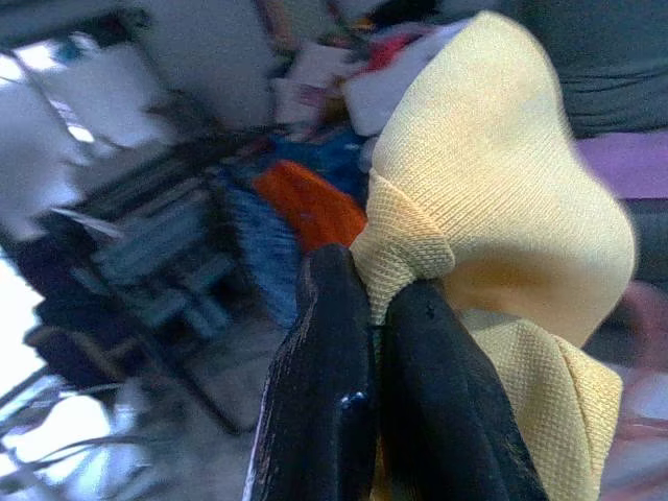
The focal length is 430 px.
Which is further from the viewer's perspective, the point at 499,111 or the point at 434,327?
the point at 499,111

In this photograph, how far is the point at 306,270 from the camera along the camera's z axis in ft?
0.26

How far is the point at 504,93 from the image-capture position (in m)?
0.09

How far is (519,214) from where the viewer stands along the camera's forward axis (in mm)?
84

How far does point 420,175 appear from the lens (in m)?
0.08

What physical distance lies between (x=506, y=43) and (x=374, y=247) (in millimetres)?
61

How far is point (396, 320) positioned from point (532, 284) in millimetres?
47

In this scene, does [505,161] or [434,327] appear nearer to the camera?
[434,327]

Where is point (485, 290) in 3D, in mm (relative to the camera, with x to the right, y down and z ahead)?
(34, 9, 96)

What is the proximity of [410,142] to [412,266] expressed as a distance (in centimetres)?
2.6

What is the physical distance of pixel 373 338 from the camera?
66 mm

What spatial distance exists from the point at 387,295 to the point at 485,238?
0.02 metres

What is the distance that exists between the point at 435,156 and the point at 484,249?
20 millimetres

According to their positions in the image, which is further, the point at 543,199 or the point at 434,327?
the point at 543,199

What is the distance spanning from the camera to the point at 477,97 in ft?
0.28

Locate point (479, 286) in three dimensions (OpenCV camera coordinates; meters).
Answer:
(0.032, 0.008, 0.094)

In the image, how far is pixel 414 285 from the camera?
7.2 centimetres

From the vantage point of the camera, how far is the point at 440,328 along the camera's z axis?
2.52 inches

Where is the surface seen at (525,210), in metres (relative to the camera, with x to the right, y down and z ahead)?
(0.038, -0.008, 0.085)

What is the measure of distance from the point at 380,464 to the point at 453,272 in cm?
3.7

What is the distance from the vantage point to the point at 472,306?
0.10m
